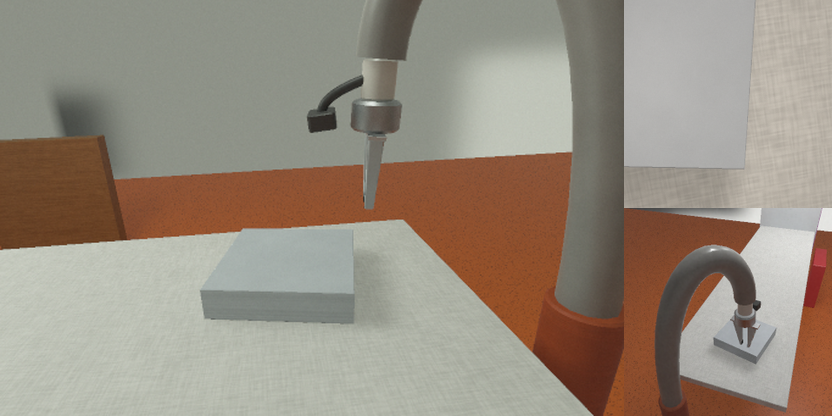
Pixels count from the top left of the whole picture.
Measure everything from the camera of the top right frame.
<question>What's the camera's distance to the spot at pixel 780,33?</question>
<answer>24.1 centimeters</answer>
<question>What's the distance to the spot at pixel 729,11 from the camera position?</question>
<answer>18.4 centimeters</answer>
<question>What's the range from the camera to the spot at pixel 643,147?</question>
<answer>17.2 centimeters</answer>
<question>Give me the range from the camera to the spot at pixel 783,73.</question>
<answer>24.2 centimeters</answer>
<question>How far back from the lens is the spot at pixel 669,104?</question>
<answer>17.5 centimeters</answer>
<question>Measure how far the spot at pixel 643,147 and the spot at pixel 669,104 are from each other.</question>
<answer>3.2 centimeters</answer>
